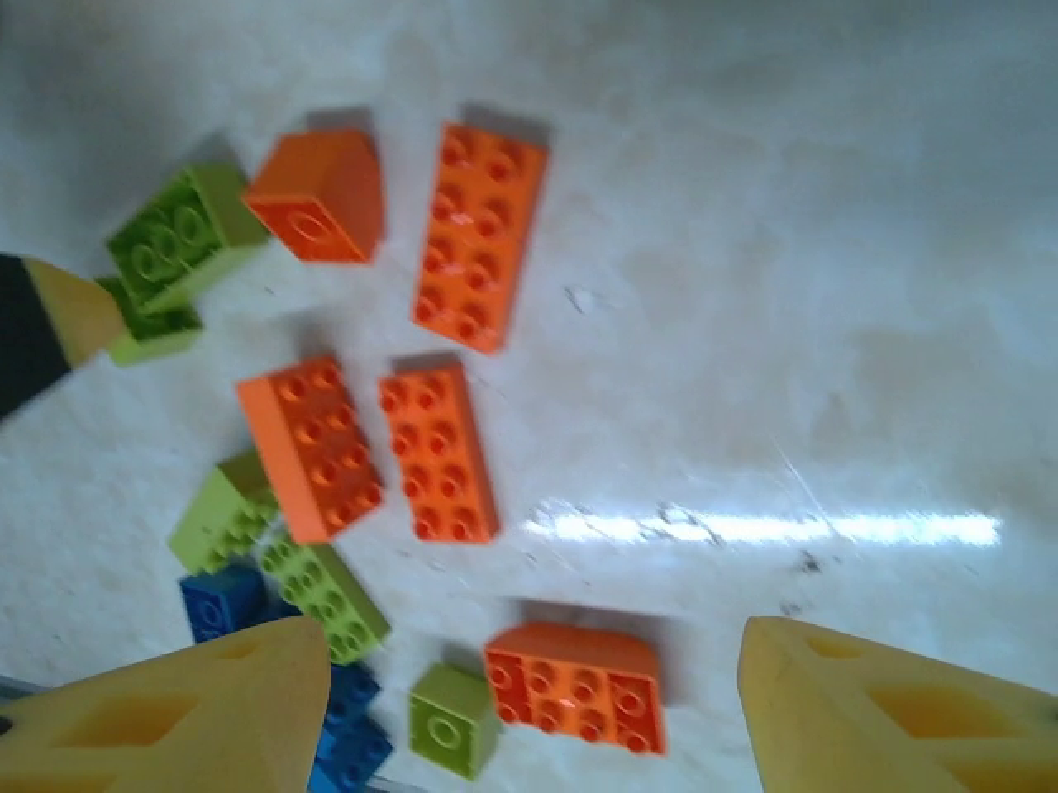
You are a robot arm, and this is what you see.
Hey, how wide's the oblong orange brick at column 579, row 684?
37 millimeters.

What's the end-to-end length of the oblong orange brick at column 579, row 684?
63 millimeters.

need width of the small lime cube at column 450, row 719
40 millimeters.

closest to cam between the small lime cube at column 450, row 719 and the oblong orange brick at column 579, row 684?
The oblong orange brick.

